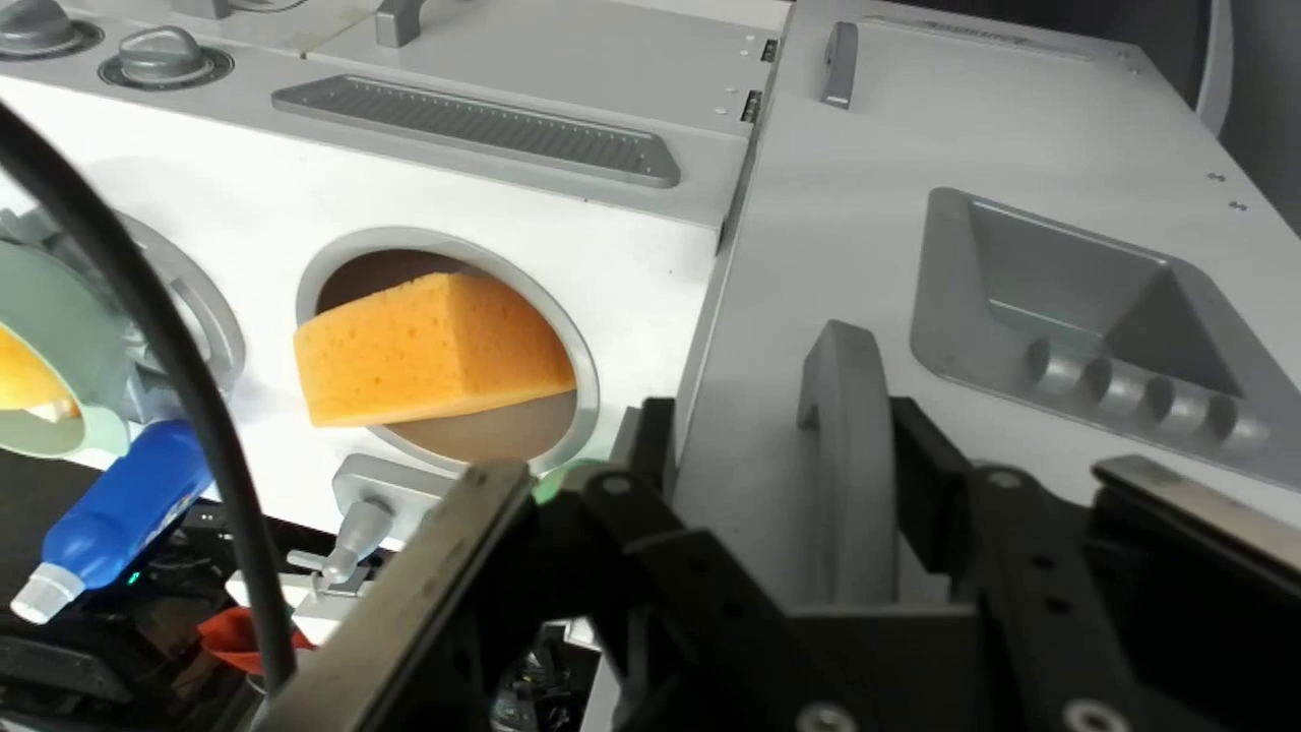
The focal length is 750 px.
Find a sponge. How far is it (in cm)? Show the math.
Location: (435, 349)
Edge pixels: (299, 374), (548, 324)
Apparent size = √((548 − 299)² + (374 − 324)²) = 254 px
True size ≈ 11.8 cm
Depth = focal length × true size ÷ apparent size = 750 × 11.8 ÷ 254 = 34.8 cm
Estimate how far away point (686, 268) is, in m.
0.312
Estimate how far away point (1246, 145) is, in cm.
46.4
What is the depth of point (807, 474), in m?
0.185
